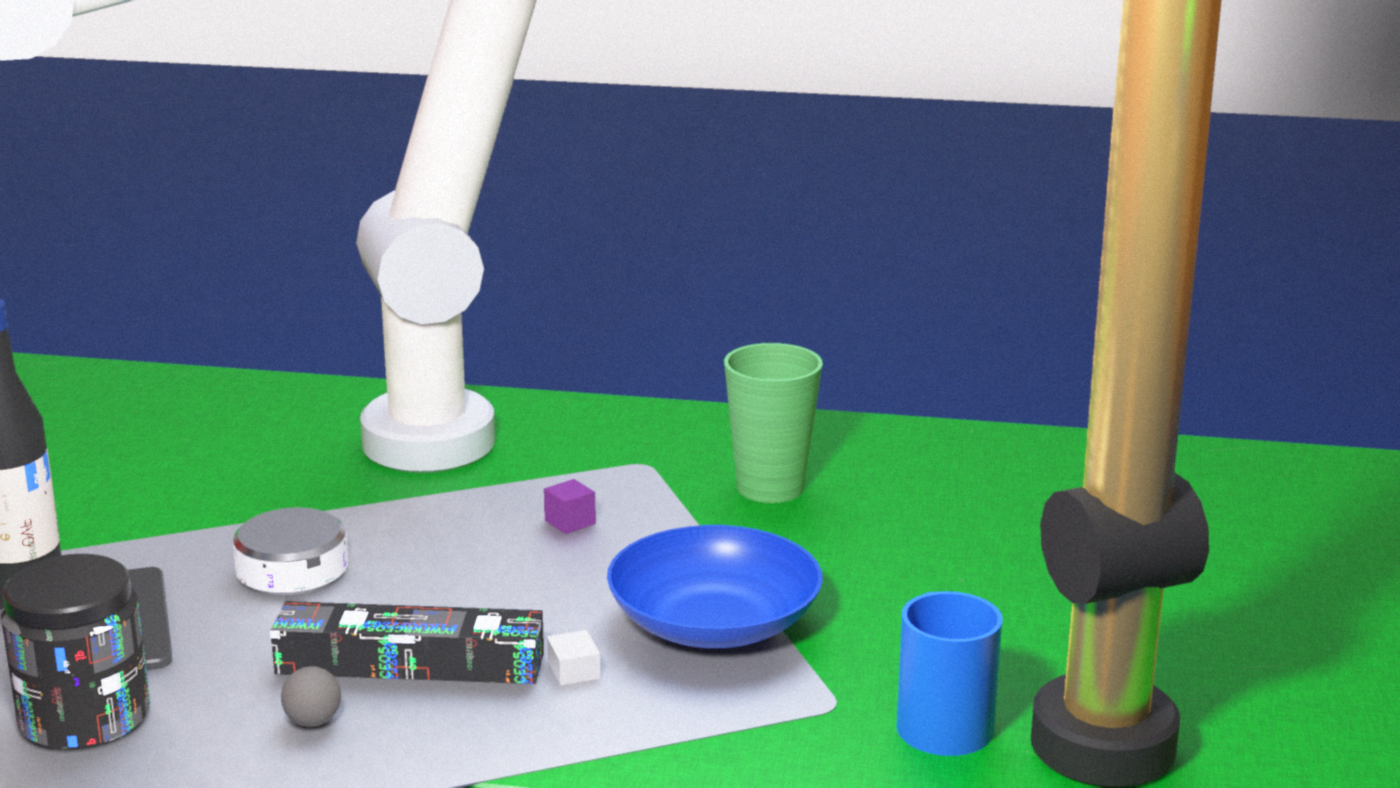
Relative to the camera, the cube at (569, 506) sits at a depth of 1.62 m.
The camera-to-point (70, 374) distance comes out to 1.92 m.
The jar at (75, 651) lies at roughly 1.31 m from the camera.
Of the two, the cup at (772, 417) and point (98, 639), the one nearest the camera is point (98, 639).
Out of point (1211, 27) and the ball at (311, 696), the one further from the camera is the ball at (311, 696).
